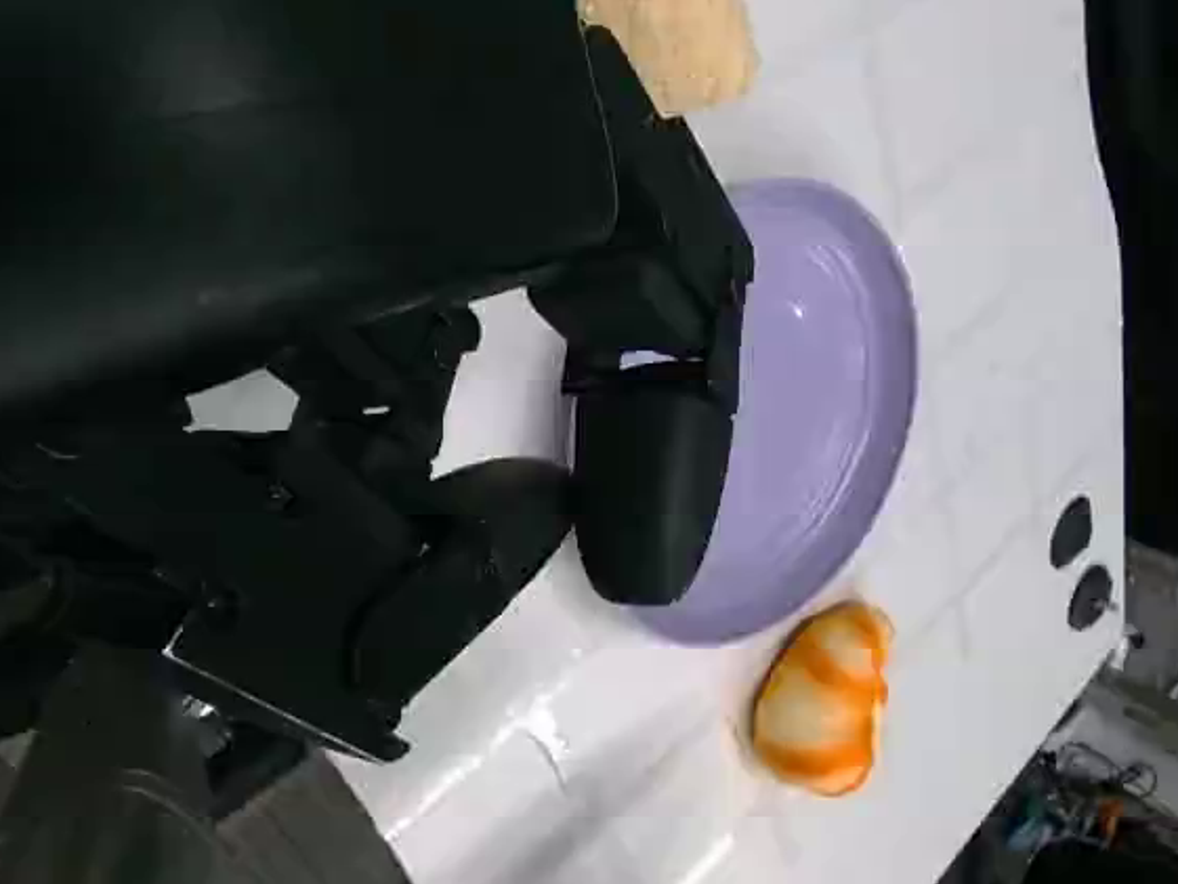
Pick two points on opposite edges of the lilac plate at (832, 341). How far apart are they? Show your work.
True size ~ 19.5 cm
Edge pixels: (745, 635), (846, 197)
Size in pixels = sqrt((846 - 745)**2 + (635 - 197)**2) = 449 px
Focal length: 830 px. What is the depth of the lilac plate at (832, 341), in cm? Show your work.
Depth = focal length * true size / size in pixels = 830 * 19.5 / 449 = 36.0 cm
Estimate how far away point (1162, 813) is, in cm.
184.0
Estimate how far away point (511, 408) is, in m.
0.29
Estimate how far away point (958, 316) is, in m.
0.45
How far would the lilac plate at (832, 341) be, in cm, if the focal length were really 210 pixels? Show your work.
Depth = focal length * true size / size in pixels = 210 * 19.5 / 449 = 9.1 cm
